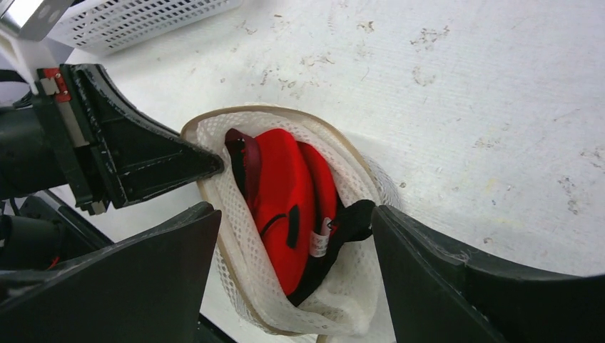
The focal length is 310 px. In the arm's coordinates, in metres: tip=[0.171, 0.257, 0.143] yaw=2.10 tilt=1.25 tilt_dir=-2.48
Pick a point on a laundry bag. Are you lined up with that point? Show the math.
Laundry bag: pixel (334, 312)
Where the gripper would land if lowered vertically: (326, 227)
Offset right in the picture: about -0.004 m
Offset up in the picture: about -0.052 m
Picture right, in the arm's axes = (cos(yaw), sin(yaw)) = (cos(2.10), sin(2.10)) = (-0.505, 0.863)
Picture up, in the arm's axes = (-sin(yaw), cos(yaw)) = (-0.863, -0.505)
Move = offset right * picture right + offset up * picture up = -0.004 * (-0.505, 0.863) + (-0.052) * (-0.863, -0.505) = (0.047, 0.023) m
Target = tip + move = (0.171, 0.257) + (0.047, 0.023) = (0.218, 0.280) m
Length of the move = sqrt(0.047^2 + 0.023^2) = 0.052 m
Lined up (within 0.02 m)? 0.052 >= 0.02, so no
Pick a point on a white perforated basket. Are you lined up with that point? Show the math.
White perforated basket: pixel (101, 26)
Where the gripper would land if lowered vertically: (326, 227)
Offset right in the picture: about -0.319 m
Offset up in the picture: about 0.298 m
Picture right, in the arm's axes = (cos(yaw), sin(yaw)) = (cos(2.10), sin(2.10)) = (-0.505, 0.863)
Picture up, in the arm's axes = (-sin(yaw), cos(yaw)) = (-0.863, -0.505)
Move = offset right * picture right + offset up * picture up = -0.319 * (-0.505, 0.863) + 0.298 * (-0.863, -0.505) = (-0.096, -0.426) m
Target = tip + move = (0.171, 0.257) + (-0.096, -0.426) = (0.075, -0.169) m
Length of the move = sqrt((-0.096)^2 + (-0.426)^2) = 0.437 m
Lined up (within 0.02 m)? 0.437 >= 0.02, so no
